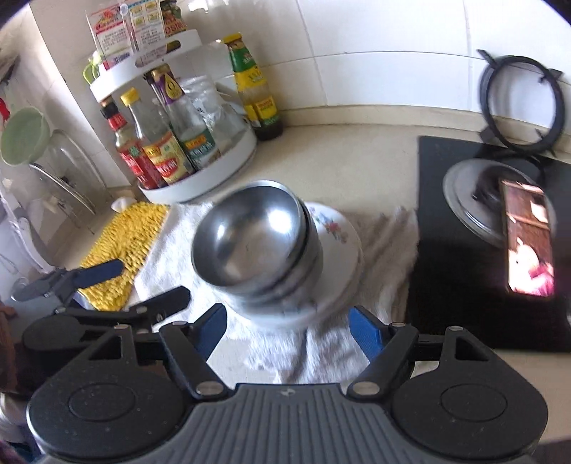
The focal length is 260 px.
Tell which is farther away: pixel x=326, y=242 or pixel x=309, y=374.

pixel x=326, y=242

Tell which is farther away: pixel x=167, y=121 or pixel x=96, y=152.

pixel x=96, y=152

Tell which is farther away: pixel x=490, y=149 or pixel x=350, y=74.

pixel x=350, y=74

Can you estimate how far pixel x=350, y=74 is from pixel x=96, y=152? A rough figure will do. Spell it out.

sixty-four centimetres

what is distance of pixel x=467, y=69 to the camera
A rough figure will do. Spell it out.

thirty-four centimetres

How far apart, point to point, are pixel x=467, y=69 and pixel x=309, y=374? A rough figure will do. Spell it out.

fifty-nine centimetres

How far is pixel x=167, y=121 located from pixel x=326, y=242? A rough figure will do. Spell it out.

thirty-seven centimetres

